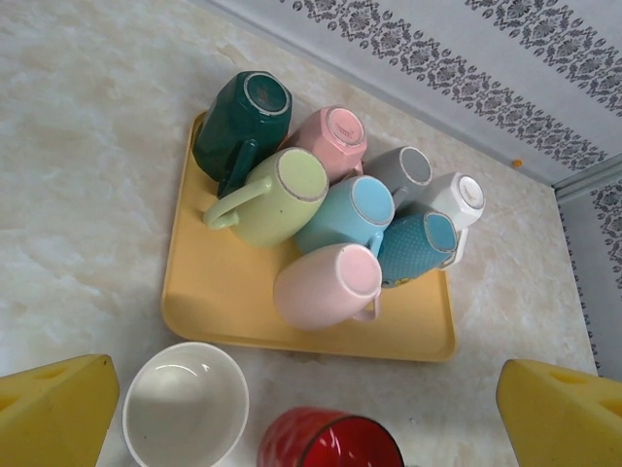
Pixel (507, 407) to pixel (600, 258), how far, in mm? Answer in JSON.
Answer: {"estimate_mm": 899}
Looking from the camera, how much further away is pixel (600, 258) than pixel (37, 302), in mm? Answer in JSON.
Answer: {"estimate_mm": 475}
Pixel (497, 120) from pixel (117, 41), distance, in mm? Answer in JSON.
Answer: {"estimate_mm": 649}
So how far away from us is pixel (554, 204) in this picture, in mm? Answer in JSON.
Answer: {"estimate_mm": 817}
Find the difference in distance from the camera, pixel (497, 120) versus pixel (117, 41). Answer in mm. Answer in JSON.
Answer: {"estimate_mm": 288}
